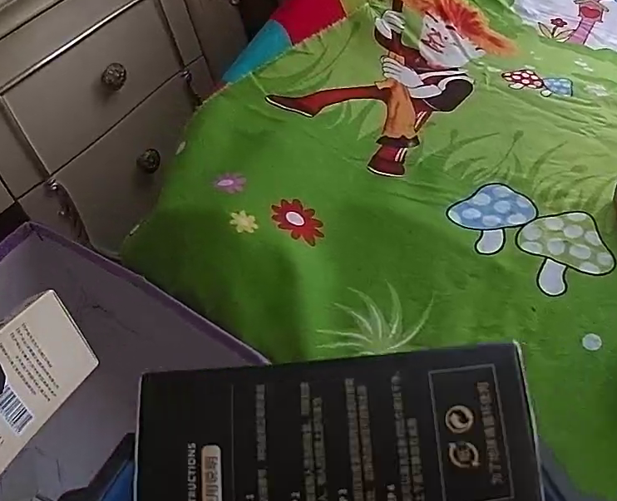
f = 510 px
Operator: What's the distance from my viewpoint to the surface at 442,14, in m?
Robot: Approximately 0.444 metres.
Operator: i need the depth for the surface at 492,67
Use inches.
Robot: The depth is 16.5 inches.
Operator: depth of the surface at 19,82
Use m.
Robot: It's roughly 0.408 metres from the lens.
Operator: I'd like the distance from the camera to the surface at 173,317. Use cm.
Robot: 30.3 centimetres from the camera.
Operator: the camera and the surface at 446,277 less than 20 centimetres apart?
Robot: no
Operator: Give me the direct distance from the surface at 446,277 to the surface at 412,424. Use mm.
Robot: That's roughly 176 millimetres.
